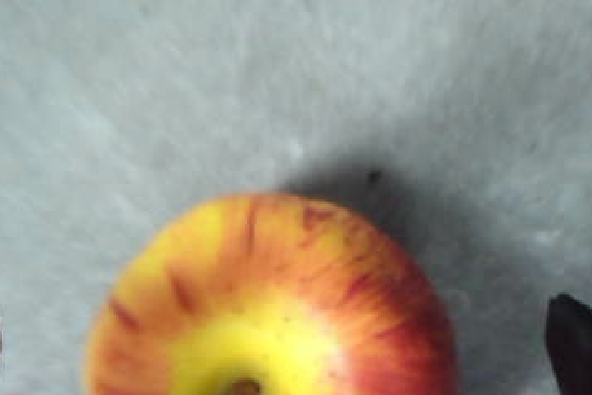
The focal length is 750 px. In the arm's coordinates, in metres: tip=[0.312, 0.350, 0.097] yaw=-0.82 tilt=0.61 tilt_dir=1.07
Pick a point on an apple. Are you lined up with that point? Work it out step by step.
Apple: at (271, 384)
Spot straight below the gripper: (278, 321)
Gap right in the picture ≈ -0.001 m
Gap up in the picture ≈ -0.010 m
Picture right, in the arm's axes = (cos(yaw), sin(yaw)) = (cos(-0.82), sin(-0.82)) = (0.682, -0.731)
Picture up, in the arm's axes = (-sin(yaw), cos(yaw)) = (0.731, 0.682)
Move = gap right × picture right + gap up × picture up = -0.001 × (0.682, -0.731) + (-0.010) × (0.731, 0.682) = (-0.008, -0.006) m
Goal = tip + move = (0.312, 0.350) + (-0.008, -0.006) = (0.304, 0.344) m
Distance to move = √((-0.008)² + (-0.006)²) = 0.010 m
Lined up (within 0.02 m)? 0.010 < 0.02, so yes
